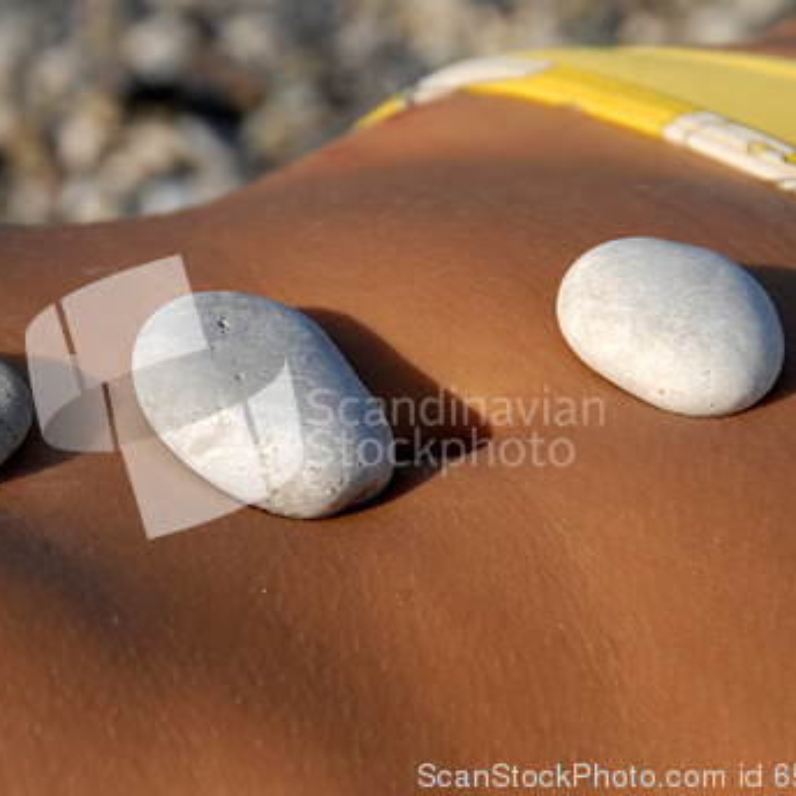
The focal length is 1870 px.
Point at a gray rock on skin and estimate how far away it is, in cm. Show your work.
Position in the image: (262, 403)
Opposite edges: (146, 322), (380, 489)
Apparent span = √((380 - 146)² + (489 - 322)²) = 287 px
Real span ≈ 6.3 cm
Depth = focal length × real span / apparent span = 1870 × 6.3 / 287 = 41.0 cm
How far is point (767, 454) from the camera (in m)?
0.420
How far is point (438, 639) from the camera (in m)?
0.375
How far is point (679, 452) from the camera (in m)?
0.418
